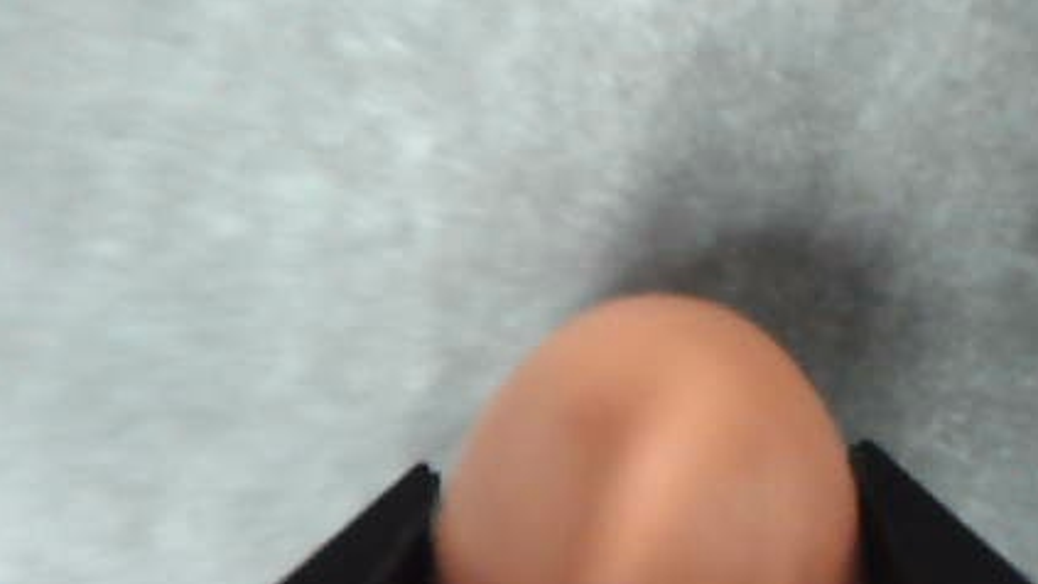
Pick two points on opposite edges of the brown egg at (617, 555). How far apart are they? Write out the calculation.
Real span ≈ 3.6 cm
Endpoints: (438, 555), (855, 555)
Span in pixels = 855 - 438 = 417 px
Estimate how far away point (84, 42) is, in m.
0.151
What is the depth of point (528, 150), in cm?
14.3
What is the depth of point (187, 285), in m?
0.148
